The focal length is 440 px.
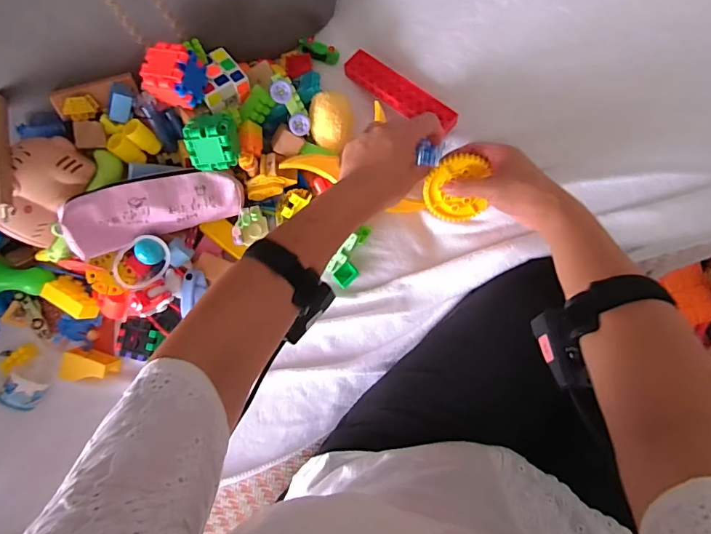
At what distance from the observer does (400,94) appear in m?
0.55

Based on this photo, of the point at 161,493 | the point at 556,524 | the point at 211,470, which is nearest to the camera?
the point at 161,493

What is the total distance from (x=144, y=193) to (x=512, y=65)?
0.45 meters

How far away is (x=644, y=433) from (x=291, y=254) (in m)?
0.28

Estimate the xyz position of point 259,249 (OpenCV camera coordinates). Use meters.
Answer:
(-0.085, -0.015, 0.385)

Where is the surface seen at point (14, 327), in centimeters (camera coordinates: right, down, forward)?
(-48.8, 8.6, 61.5)

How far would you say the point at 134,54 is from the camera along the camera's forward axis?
1.585 feet

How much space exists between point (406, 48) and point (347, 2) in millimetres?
101

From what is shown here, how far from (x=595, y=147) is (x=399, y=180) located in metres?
0.24

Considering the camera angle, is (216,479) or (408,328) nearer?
(216,479)

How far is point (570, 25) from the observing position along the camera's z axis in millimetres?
517

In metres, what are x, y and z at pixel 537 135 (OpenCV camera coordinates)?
(0.212, -0.153, 0.521)

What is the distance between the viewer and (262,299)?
0.35m

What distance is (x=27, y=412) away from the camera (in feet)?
1.96

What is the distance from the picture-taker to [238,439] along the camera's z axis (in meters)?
0.57

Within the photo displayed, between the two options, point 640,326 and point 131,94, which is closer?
point 640,326

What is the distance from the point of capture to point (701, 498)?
24.1 centimetres

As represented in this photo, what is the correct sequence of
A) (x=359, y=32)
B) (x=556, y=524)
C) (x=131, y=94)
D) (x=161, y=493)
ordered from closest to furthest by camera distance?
(x=161, y=493)
(x=556, y=524)
(x=131, y=94)
(x=359, y=32)

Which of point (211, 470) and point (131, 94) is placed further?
point (131, 94)

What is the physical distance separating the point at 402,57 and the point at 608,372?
1.416 feet

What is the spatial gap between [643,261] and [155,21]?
2.035ft

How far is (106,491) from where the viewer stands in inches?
8.86

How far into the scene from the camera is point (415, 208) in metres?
0.56
